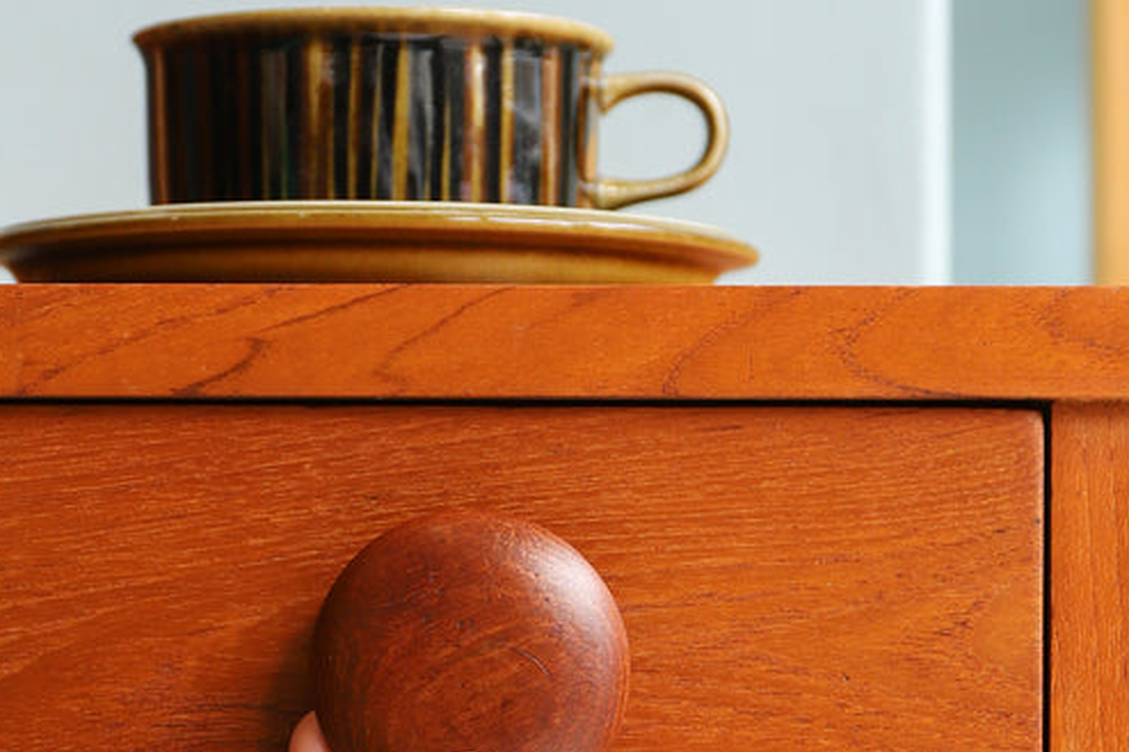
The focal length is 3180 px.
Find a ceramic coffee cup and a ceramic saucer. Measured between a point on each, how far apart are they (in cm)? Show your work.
Ceramic coffee cup: at (398, 113), depth ~ 66.6 cm
Ceramic saucer: at (362, 250), depth ~ 63.3 cm
Gap in the image plane ~ 3.4 cm
Depth gap = 66.6 - 63.3 = 3.3 cm
Distance = sqrt(gap in the image plane**2 + depth gap**2) = sqrt(3.4**2 + 3.3**2) = 4.7 cm
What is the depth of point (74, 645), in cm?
60.7
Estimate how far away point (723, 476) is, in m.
0.60
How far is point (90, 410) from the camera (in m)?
0.60
